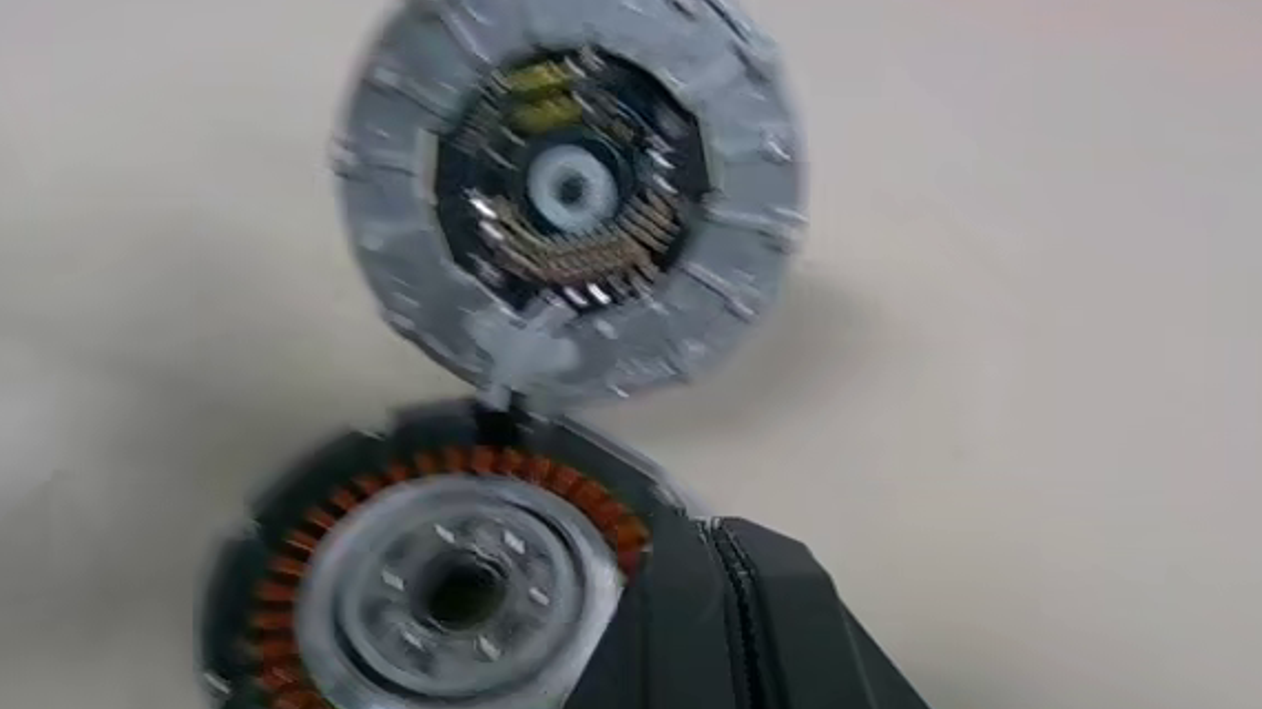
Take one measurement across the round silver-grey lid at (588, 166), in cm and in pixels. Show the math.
Real span ≈ 9.0 cm
Edges: (350, 230), (789, 112)
Apparent span = √((789 - 350)² + (230 - 112)²) = 455 px
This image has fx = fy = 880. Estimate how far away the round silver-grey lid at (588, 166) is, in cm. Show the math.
Distance from the camera = focal length × real span / apparent span = 880 × 9.0 / 455 = 17.4 cm
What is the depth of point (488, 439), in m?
0.190
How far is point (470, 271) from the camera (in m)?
0.180
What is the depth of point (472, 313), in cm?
18.2
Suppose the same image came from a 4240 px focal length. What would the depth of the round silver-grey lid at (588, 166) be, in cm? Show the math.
Distance from the camera = focal length × real span / apparent span = 4240 × 9.0 / 455 = 83.9 cm
